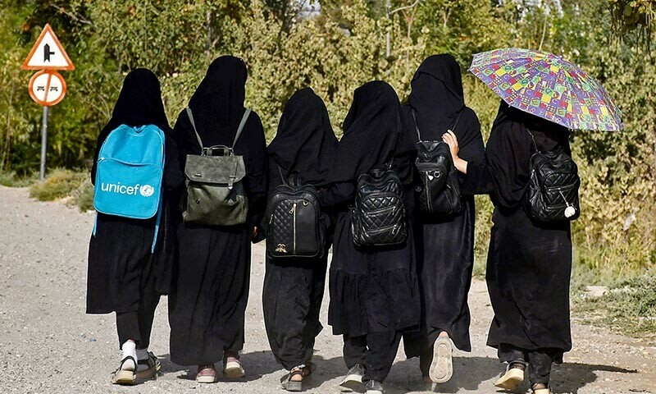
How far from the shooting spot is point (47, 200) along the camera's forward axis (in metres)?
34.1

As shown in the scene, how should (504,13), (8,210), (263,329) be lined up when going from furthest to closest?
(504,13) → (8,210) → (263,329)

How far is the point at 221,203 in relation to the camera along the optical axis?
12.7 meters

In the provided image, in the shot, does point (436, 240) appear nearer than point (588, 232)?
Yes

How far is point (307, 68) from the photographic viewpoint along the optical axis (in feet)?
93.2

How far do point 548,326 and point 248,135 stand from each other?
219 cm

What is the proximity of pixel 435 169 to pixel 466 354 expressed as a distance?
10.9 ft

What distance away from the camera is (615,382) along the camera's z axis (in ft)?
46.1

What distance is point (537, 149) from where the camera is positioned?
40.5ft

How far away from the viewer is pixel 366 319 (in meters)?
12.5

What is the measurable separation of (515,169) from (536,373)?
1.17m

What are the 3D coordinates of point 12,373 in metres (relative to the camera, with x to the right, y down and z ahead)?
(-1.92, 1.07, 13.19)

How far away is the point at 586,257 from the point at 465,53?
897 inches

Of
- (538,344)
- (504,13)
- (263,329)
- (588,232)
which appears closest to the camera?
(538,344)

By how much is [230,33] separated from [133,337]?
736 inches

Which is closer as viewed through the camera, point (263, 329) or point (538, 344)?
point (538, 344)

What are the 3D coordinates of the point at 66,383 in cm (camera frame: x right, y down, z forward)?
(-153, 109, 1262)

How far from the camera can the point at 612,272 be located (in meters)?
21.2

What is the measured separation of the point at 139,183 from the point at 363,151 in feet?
4.49

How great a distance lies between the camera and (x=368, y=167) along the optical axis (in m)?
12.4

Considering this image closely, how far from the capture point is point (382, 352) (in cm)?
1241

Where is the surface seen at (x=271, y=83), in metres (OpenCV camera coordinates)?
(-0.74, -1.49, 28.47)
